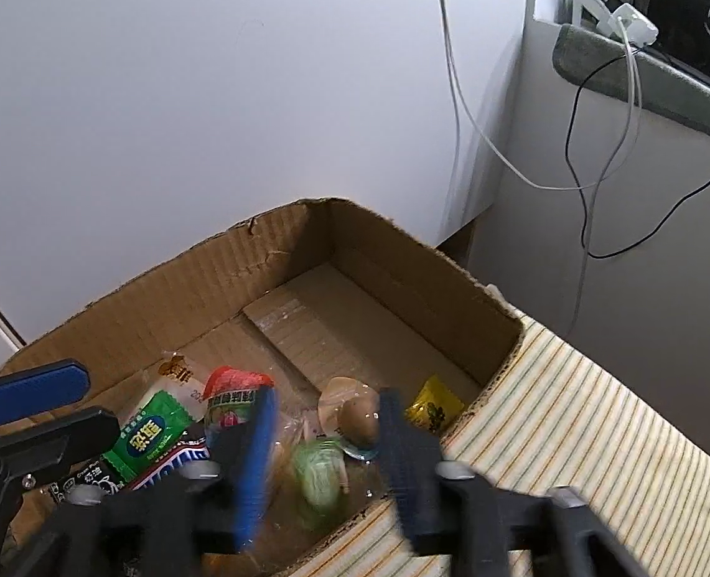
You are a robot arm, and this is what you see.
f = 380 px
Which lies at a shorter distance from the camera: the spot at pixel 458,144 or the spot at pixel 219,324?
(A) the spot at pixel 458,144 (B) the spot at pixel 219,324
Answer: (B)
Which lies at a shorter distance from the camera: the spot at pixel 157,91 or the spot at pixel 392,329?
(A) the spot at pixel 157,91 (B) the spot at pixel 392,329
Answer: (A)
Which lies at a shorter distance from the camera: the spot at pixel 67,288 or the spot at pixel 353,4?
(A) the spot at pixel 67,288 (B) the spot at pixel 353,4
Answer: (A)
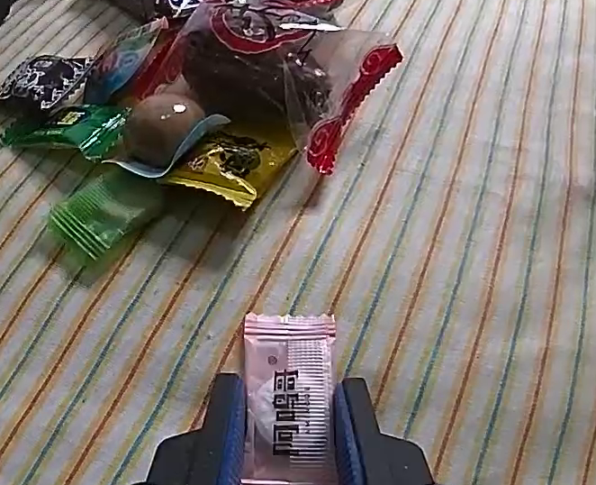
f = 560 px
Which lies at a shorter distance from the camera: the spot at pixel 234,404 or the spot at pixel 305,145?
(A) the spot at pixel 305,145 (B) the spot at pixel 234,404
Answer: (B)
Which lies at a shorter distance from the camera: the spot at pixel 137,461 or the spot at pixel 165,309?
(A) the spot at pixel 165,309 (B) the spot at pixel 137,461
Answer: (B)
